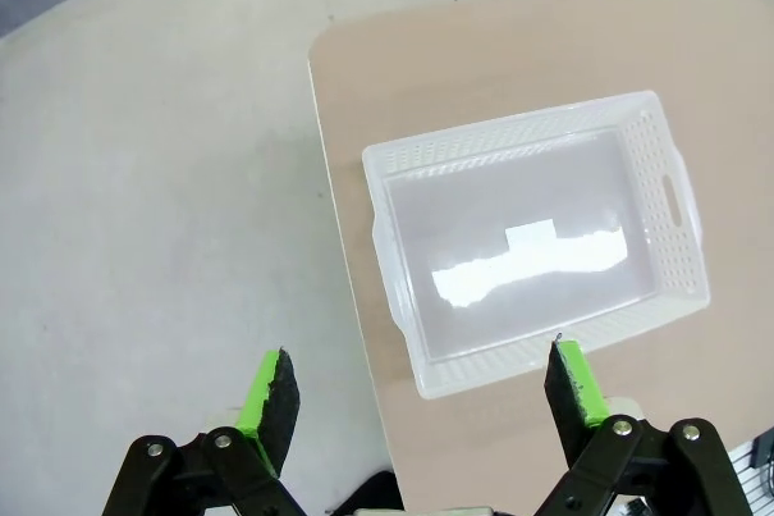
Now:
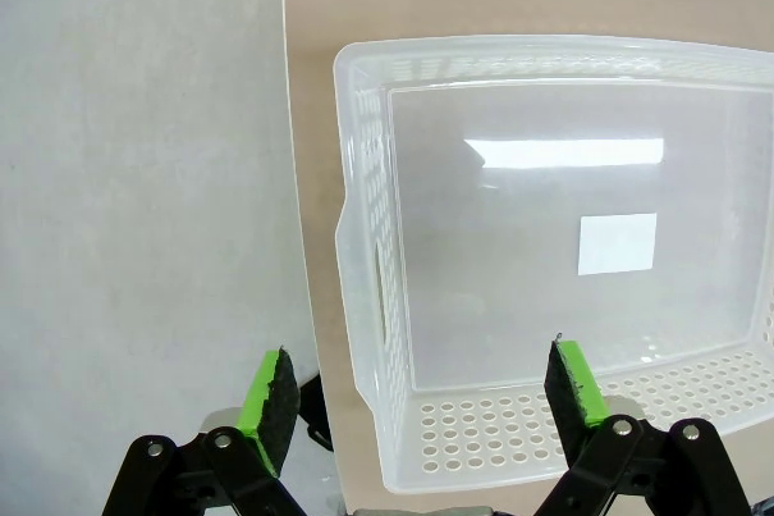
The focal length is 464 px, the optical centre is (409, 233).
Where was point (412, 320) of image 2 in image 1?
[421, 311]
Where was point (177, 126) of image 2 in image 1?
[201, 282]
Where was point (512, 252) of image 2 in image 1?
[471, 258]
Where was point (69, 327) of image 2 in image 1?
[108, 474]
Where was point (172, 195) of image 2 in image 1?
[202, 344]
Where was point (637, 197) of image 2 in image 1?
[538, 212]
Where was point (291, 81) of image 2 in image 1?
[332, 183]
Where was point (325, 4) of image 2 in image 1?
[345, 140]
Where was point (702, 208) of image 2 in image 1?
[584, 210]
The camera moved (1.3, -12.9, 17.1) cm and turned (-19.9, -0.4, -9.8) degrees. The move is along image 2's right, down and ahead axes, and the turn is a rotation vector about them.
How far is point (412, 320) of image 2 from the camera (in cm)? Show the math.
Same point in image 1: (421, 311)
Lens distortion: small
Without the rotation = (421, 311) rotated by (19.9, 0.4, 9.8) degrees = (425, 150)
Shift in y = 150 - 320 = -170 px
Pixels from centre = 150 - 233 = -83 px
Depth = (focal length * move down - pixels from centre * move ahead) / shift = (464 * (-12.9) - (-83) * 17.1) / (-170) = (-5985.6 - (-1419.3)) / (-170) = -4566.3 / (-170) = 26.9 cm
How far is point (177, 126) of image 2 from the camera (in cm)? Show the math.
Same point in image 1: (201, 282)
Lens distortion: too large to triangulate
Depth ~ 110.2 cm
